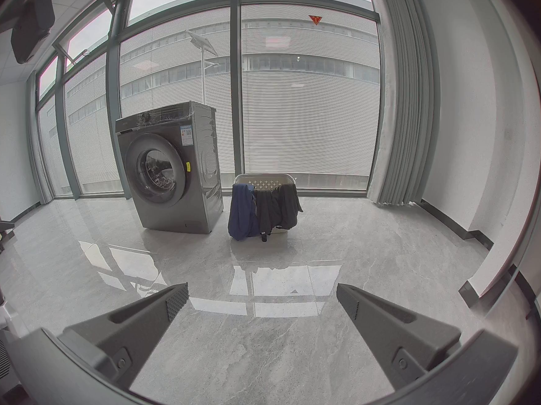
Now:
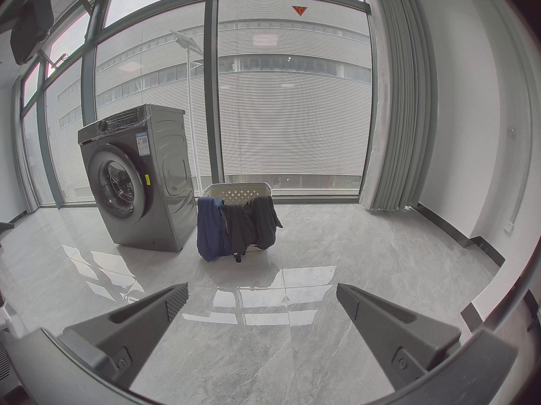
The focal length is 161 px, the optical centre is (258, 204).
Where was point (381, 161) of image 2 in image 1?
[387, 159]
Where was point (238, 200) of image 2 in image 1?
[265, 187]
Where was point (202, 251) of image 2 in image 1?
[232, 231]
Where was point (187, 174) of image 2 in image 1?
[217, 165]
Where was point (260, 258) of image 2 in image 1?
[282, 238]
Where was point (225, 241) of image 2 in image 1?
[253, 222]
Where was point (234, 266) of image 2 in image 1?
[260, 245]
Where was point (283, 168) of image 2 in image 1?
[298, 163]
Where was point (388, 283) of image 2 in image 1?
[393, 261]
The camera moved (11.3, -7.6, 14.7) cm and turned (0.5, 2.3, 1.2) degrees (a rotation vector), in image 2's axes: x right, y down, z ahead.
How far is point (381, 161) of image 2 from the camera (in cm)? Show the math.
Same point in image 1: (387, 159)
Lens distortion: too large to triangulate
Depth ≈ 111.3 cm
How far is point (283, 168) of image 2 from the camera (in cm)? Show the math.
Same point in image 1: (298, 163)
Lens distortion: small
Corrected for the turn = (298, 163) rotated by (-0.5, -2.3, -1.2) degrees = (290, 164)
Shift in x = 290 - 283 = 7 px, too small to triangulate
Depth ≈ 147.5 cm
